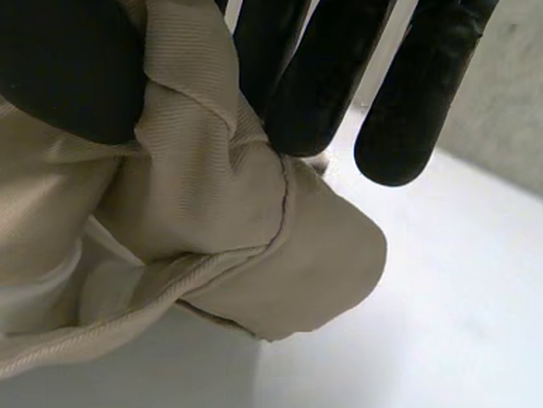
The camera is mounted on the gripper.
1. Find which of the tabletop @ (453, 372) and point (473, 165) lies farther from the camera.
point (473, 165)
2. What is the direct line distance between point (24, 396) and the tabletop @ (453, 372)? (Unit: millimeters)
266
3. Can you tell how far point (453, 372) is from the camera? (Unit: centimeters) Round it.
38
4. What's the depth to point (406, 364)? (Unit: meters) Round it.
0.38
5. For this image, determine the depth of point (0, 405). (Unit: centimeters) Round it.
28
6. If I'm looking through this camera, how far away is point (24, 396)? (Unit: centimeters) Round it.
29
